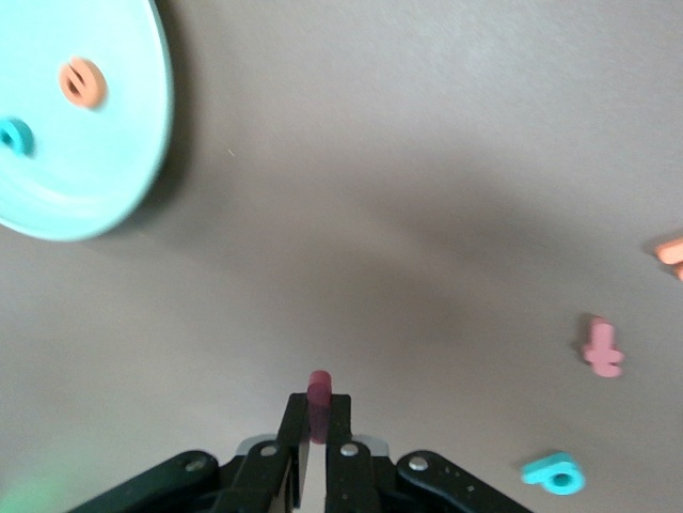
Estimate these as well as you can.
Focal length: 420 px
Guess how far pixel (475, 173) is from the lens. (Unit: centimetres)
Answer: Estimated at 21.2 cm.
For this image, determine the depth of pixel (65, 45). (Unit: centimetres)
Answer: Approximately 23.6 cm.
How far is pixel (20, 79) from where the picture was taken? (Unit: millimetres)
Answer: That's 251 mm.
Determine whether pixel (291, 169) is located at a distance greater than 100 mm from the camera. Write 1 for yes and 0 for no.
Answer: 1
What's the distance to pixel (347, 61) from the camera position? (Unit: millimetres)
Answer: Its depth is about 208 mm.
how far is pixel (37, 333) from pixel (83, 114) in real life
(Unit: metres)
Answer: My estimate is 0.192 m.
